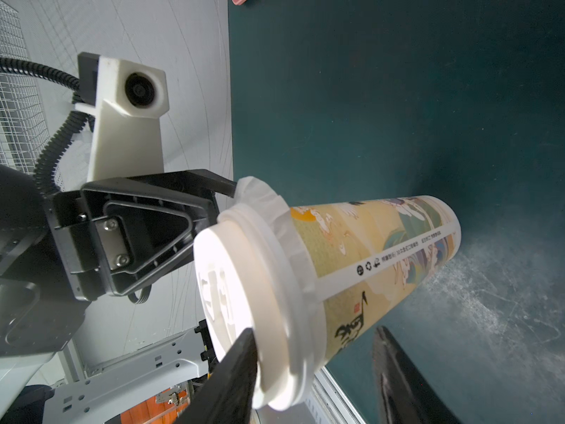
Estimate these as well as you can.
* **closest between the point at <56, 106> and the point at <445, 78>:** point at <445, 78>
* **the point at <199, 411> z-depth (inches):** 2.6
* **line length the point at <108, 204> to the point at <484, 253> (inches):** 10.1
* **the point at <484, 253> camera range (inches):** 6.7
* **camera-nearest of the point at <171, 213> and the point at <432, 323>:** point at <171, 213>
